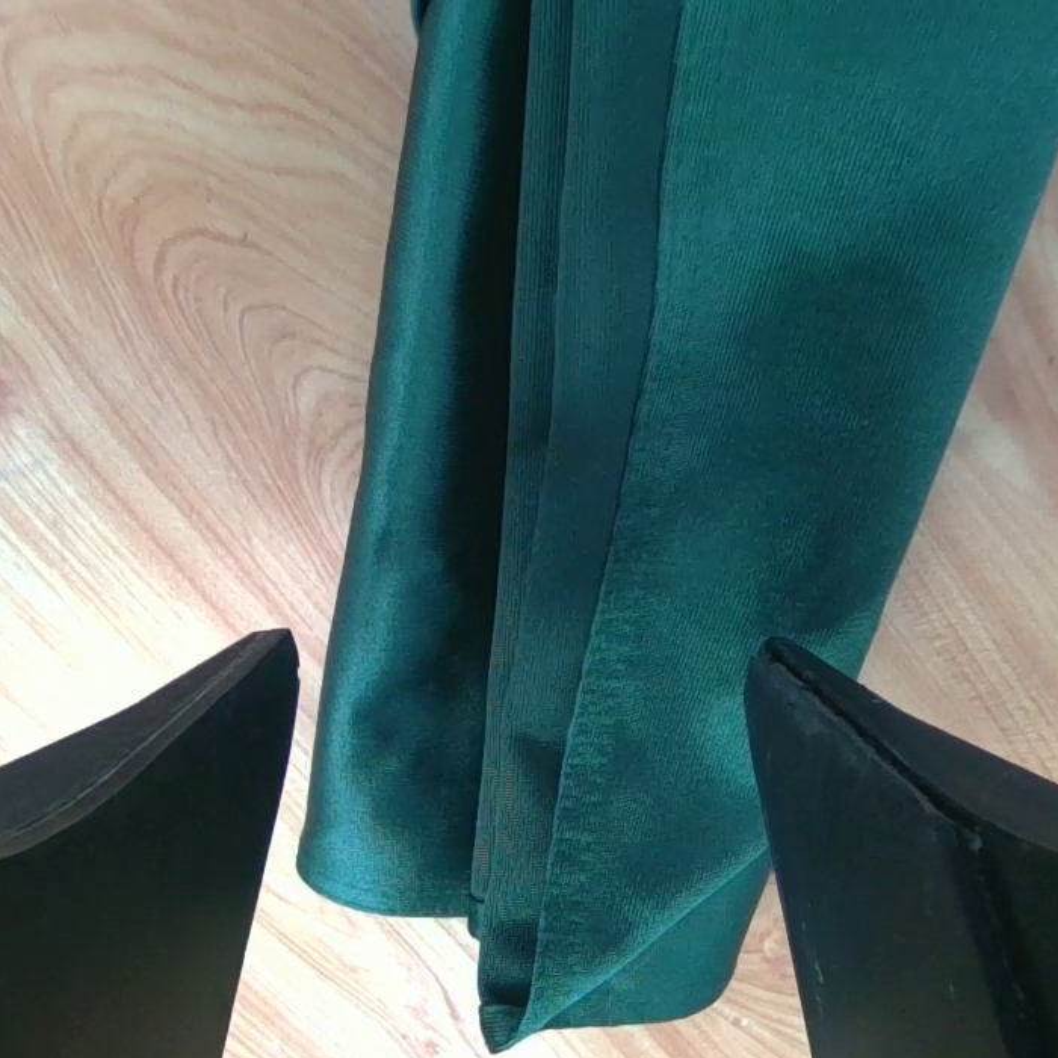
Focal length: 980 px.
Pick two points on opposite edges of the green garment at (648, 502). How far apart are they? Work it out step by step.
Real span ≈ 8.6 cm
Endpoints: (365, 462), (908, 539)
Apparent span = sqrt((908 - 365)^2 + (539 - 462)^2) = 548 px
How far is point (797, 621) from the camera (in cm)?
15.4
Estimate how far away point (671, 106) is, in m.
0.12
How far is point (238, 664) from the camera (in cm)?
12.7
